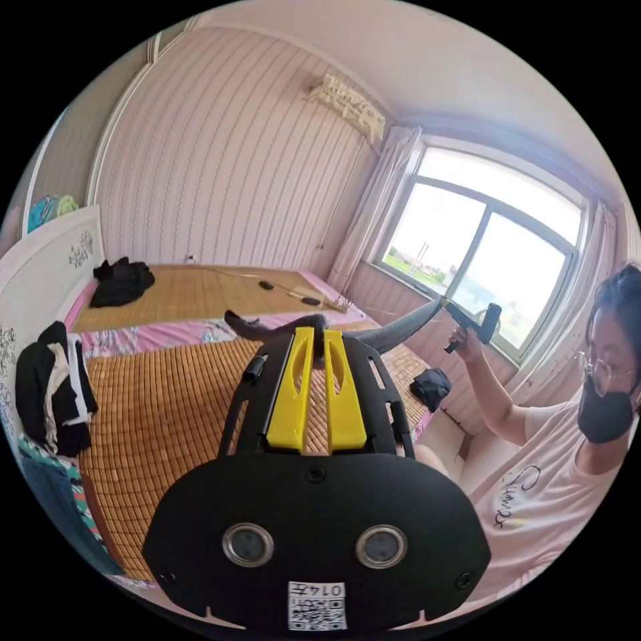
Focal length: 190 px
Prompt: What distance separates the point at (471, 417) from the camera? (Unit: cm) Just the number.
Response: 157.9

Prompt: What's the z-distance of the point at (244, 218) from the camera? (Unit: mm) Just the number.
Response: 1581

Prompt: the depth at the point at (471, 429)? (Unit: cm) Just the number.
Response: 156.1

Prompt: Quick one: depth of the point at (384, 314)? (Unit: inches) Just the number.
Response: 91.5

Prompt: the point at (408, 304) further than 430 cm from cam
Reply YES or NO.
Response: NO

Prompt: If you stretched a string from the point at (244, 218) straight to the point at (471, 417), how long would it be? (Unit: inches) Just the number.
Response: 126.9

